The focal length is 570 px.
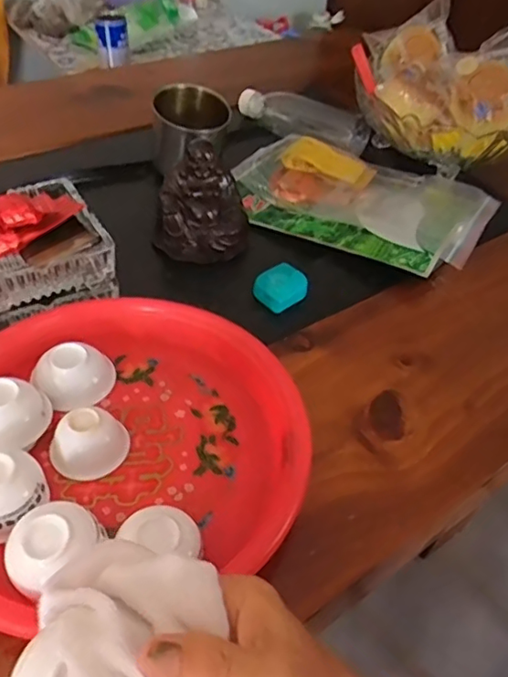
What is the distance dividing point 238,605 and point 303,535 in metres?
0.13

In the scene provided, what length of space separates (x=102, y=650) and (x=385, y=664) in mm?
914

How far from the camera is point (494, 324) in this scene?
53.0 centimetres

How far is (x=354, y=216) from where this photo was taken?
0.59 meters

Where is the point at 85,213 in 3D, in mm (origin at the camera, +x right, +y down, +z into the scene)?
(-147, -109, 499)

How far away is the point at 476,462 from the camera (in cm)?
42.3

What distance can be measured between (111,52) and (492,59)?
83.2 cm

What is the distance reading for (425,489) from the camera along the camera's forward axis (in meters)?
0.40

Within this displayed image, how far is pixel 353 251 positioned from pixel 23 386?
331mm

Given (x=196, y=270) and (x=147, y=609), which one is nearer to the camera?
(x=147, y=609)

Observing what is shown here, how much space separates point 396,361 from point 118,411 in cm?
23.3

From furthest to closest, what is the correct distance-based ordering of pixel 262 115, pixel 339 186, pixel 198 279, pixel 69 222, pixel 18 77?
pixel 18 77
pixel 262 115
pixel 339 186
pixel 198 279
pixel 69 222

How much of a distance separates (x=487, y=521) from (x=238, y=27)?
1307mm

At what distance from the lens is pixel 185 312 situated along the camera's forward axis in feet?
1.54

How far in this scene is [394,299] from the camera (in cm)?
53.8

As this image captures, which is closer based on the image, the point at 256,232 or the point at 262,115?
the point at 256,232

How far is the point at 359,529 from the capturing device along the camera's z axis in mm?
380

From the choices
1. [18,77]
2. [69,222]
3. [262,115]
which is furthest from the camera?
[18,77]

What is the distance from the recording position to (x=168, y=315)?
1.537 ft

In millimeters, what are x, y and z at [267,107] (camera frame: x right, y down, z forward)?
(18, -309, 766)

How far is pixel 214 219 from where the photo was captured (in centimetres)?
55.9

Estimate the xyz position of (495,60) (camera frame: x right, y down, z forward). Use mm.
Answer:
(255, -293, 604)
